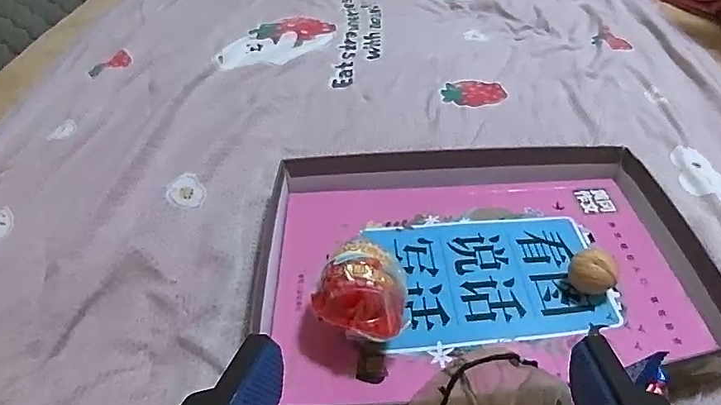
(1) If you read the photo like a line of English text, does the tray at (694, 253) come after or before the middle?
Solution: After
(2) With pixel columns counted from the left edge, is the centre column minus the walnut's column positive or negative?
Solution: Negative
(3) If the right half of the photo were blacked out, could you still see the walnut?
Solution: No
(4) Taking max over x of the image's centre point and the tray at (694, 253), which would be picked, the object or the centre?
Solution: The object
